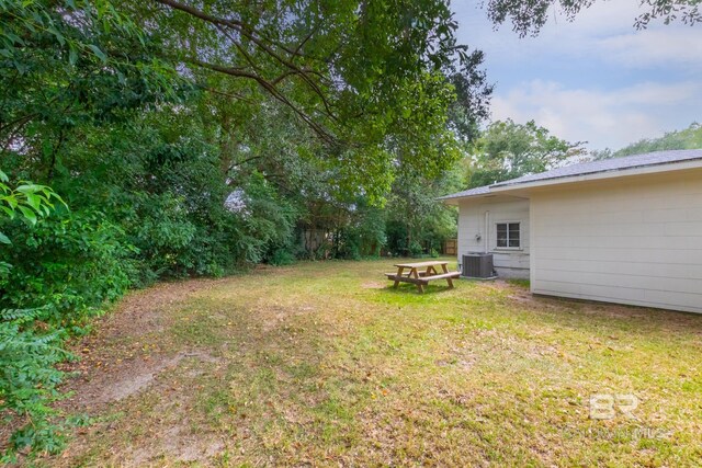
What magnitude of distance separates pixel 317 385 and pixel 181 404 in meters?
1.09

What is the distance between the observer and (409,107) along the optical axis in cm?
395

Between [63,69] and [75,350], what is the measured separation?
3024 millimetres

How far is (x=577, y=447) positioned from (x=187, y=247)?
8.36 meters

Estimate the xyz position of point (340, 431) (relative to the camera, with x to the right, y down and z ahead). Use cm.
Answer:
(-7, 135, 205)

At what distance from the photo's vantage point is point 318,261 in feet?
44.6

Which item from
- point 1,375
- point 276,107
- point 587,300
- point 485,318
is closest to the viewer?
point 1,375

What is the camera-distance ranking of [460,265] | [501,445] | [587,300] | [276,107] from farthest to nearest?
[460,265], [276,107], [587,300], [501,445]

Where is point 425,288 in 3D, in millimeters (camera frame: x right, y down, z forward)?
(1762, 1305, 7137)

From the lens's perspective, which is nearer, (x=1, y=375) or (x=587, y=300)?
(x=1, y=375)

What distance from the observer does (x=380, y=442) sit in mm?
1941

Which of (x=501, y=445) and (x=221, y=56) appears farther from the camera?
(x=221, y=56)

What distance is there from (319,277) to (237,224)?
294 centimetres

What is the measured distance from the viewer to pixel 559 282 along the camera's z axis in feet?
20.1

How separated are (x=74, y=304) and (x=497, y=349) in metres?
4.76

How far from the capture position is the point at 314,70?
4262 millimetres

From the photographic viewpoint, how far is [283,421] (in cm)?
218

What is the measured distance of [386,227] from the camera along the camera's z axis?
1677 centimetres

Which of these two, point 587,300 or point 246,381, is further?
point 587,300

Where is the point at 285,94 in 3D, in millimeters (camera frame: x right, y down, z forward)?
(-1265, -2700, 5812)

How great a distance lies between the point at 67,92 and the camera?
2.80 metres

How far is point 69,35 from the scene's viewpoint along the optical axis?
2.23 metres

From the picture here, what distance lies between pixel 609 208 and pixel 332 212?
32.5 ft
